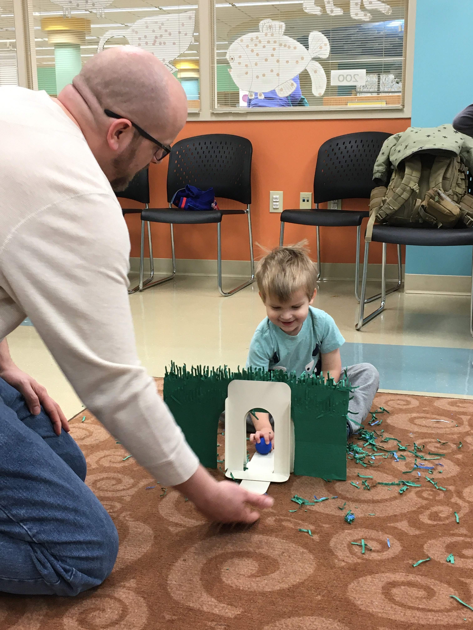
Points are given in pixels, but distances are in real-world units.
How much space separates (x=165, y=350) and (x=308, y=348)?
3.02 ft

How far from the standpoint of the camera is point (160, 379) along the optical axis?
6.90ft

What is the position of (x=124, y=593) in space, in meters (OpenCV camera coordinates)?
(-0.19, 0.47, 1.03)

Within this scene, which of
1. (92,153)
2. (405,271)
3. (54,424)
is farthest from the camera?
(405,271)

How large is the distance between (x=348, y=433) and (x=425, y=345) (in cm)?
106

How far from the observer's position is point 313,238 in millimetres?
3982

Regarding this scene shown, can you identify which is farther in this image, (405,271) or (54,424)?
(405,271)

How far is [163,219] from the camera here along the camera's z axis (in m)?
3.51

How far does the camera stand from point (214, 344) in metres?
2.57

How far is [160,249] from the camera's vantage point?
14.1 ft

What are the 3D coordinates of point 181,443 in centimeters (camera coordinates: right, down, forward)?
(-8, 18, 87)

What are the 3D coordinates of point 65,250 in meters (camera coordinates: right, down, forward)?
(-0.21, -0.08, 0.77)

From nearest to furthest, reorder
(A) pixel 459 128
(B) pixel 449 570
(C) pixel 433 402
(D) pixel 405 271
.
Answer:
(B) pixel 449 570, (C) pixel 433 402, (A) pixel 459 128, (D) pixel 405 271

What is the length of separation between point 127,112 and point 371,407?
1.19 meters

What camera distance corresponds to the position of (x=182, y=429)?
147 centimetres

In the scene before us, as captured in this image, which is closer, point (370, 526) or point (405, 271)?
point (370, 526)

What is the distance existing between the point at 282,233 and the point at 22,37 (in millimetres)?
2451

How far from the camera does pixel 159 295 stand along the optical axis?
3.63m

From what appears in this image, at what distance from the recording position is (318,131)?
3.86 meters

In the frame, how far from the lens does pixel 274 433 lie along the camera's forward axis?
1.43 meters

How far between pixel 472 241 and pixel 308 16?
198 cm

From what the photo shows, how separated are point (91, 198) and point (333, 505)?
0.86 meters

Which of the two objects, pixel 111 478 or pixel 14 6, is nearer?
pixel 111 478
